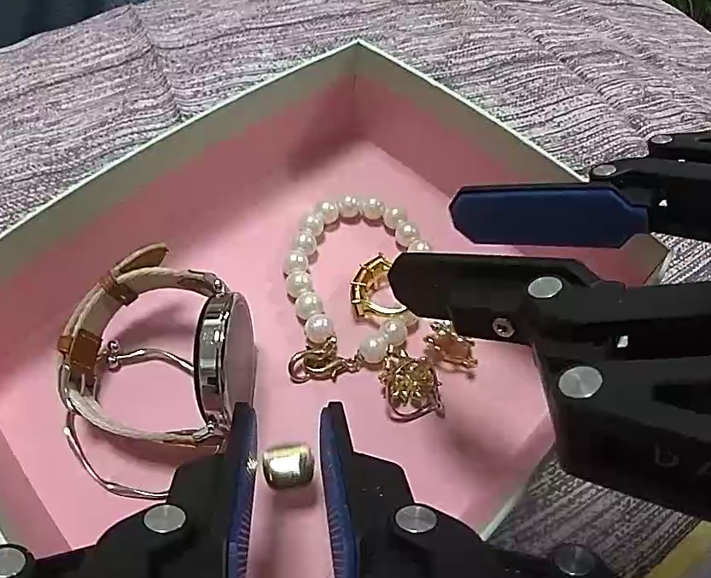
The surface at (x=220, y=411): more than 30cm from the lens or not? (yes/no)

No

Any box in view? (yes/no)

Yes

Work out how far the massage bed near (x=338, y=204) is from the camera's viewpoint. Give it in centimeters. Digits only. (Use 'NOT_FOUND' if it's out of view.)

NOT_FOUND

